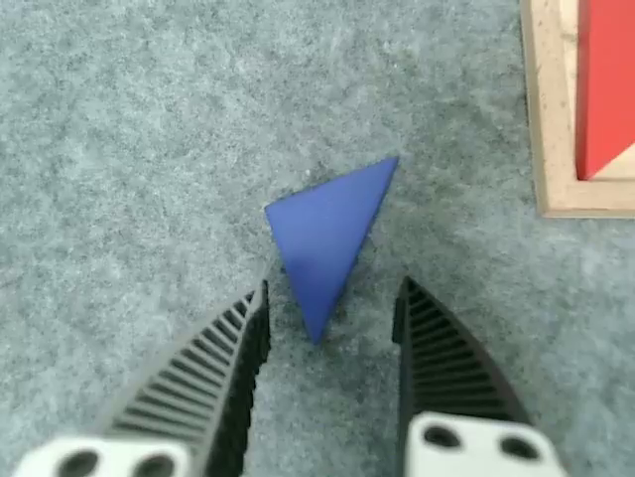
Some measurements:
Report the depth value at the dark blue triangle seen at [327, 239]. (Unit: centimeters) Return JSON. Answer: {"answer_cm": 12.6}
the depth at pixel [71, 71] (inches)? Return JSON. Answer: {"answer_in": 5.5}
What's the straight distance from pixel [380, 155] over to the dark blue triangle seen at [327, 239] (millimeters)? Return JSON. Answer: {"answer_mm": 32}
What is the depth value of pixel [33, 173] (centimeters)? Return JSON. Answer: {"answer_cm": 13.7}
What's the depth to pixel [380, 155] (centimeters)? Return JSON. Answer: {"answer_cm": 13.6}
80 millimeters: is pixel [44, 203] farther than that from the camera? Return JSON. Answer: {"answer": true}
